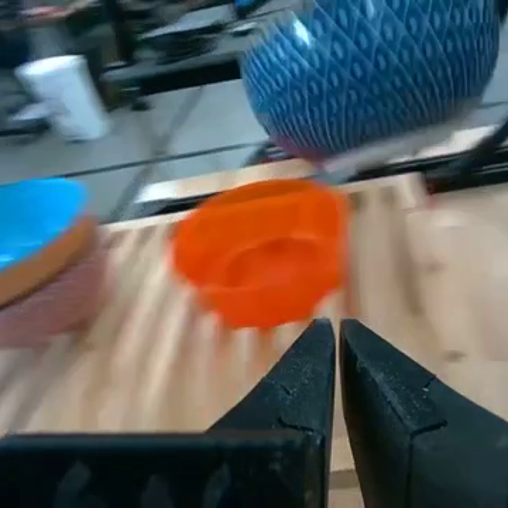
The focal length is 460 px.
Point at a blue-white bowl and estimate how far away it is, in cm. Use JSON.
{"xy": [364, 69], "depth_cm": 16.1}
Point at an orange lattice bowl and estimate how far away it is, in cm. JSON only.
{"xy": [260, 240], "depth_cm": 34.8}
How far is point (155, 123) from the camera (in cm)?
360.3
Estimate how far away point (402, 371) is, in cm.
7.7
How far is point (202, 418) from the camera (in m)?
0.246
